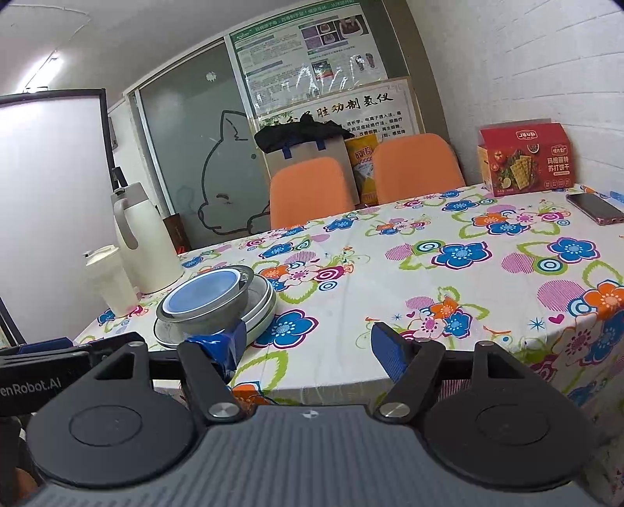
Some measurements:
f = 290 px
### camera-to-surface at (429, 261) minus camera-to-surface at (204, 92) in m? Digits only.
-1.16

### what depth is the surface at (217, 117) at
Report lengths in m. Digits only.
1.62

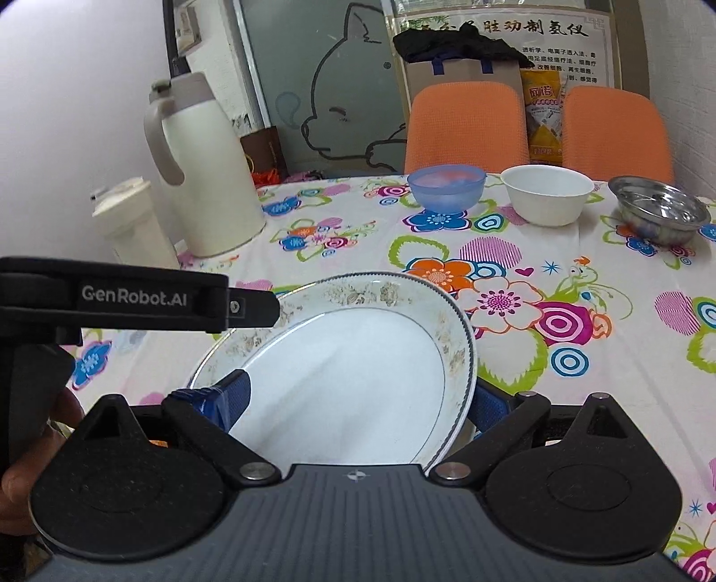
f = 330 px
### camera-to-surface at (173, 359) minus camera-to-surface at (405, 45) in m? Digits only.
-0.72

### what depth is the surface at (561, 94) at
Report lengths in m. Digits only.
0.95

